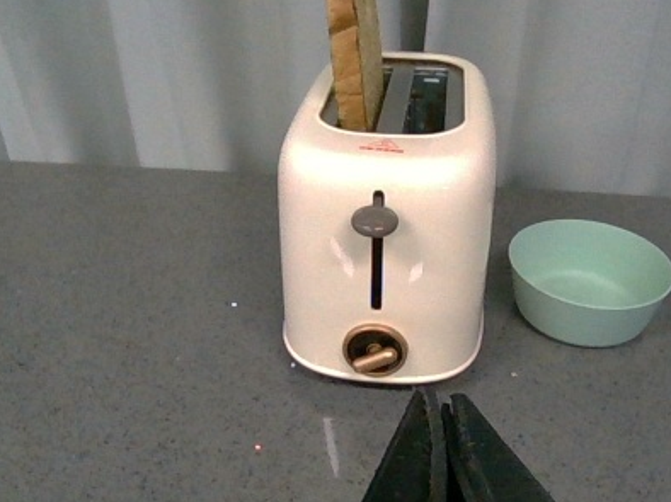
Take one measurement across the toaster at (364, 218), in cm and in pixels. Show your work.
Real size ≈ 12.1 cm
Edges: (280, 218), (491, 218)
Apparent size = 491 − 280 = 211 px
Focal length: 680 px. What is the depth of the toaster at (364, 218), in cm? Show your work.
Distance = focal length × real size ÷ apparent size = 680 × 12.1 ÷ 211 = 39.0 cm
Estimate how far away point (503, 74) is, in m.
0.645
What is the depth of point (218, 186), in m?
0.705
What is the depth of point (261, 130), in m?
0.711
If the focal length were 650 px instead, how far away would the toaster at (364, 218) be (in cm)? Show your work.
Distance = focal length × real size ÷ apparent size = 650 × 12.1 ÷ 211 = 37.3 cm
